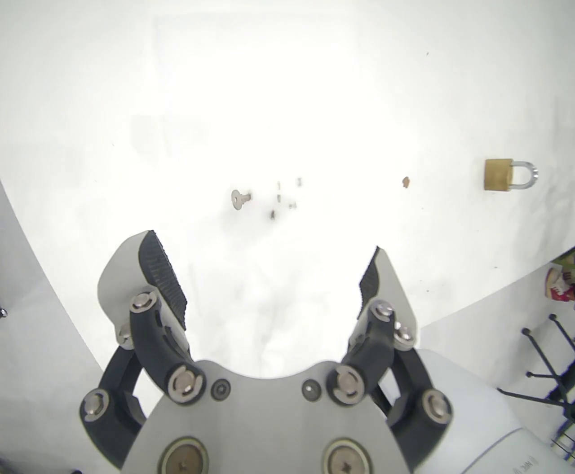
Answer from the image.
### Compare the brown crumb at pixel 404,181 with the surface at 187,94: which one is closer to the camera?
The closer one is the surface at 187,94.

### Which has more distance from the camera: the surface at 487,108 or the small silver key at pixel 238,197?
I think the surface at 487,108.

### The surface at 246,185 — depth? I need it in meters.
Maybe 0.222 meters.

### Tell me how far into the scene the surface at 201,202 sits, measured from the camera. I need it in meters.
Close to 0.216 meters.

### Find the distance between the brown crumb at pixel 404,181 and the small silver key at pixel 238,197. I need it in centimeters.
Roughly 21.1 centimeters.

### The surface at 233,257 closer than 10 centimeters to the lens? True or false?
False

